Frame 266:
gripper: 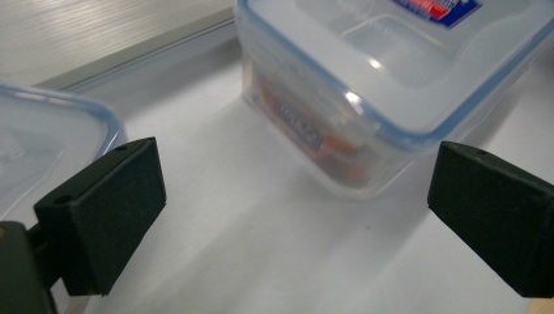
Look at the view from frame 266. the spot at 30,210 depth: 14.0 cm
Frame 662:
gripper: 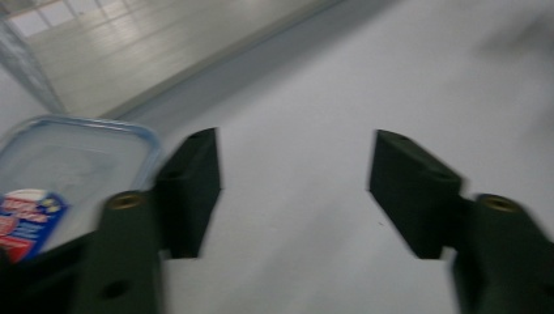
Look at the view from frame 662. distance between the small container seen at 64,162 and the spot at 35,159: 2.4 cm
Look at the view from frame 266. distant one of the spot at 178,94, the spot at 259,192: the spot at 178,94
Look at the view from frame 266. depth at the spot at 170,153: 16.7 cm
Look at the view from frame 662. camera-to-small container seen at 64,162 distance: 20.2 cm
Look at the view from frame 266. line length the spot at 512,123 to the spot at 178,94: 25.1 cm
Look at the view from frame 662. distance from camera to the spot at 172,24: 27.5 cm
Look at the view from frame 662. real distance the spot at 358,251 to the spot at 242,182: 8.3 cm
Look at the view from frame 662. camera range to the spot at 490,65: 24.3 cm
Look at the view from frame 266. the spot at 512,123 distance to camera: 21.8 cm
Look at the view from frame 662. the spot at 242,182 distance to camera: 18.7 cm
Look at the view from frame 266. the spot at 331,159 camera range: 15.6 cm
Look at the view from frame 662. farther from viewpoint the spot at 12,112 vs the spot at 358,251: the spot at 12,112
